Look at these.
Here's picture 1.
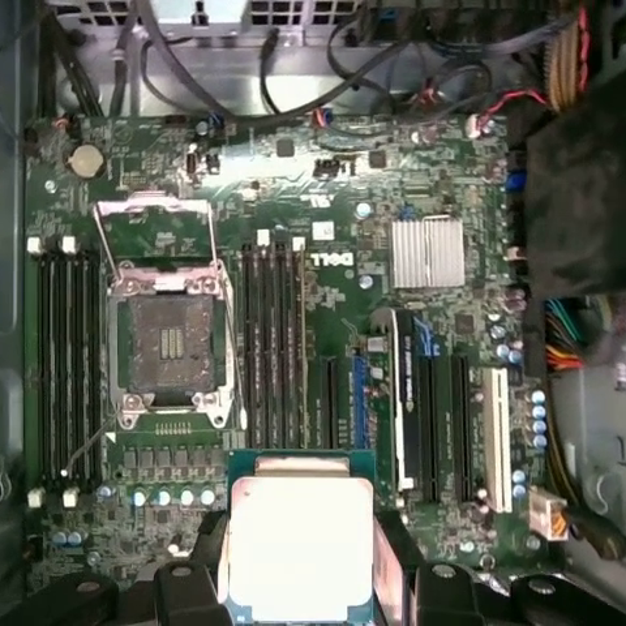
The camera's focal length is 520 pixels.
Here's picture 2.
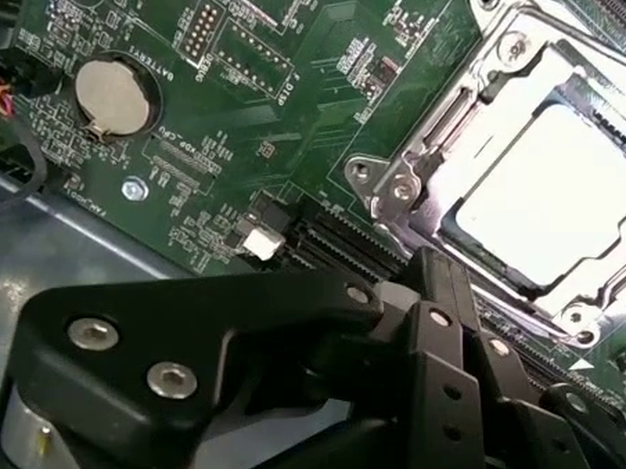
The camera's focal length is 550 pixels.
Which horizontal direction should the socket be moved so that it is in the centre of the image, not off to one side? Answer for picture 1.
right
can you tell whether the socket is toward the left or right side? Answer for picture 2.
right
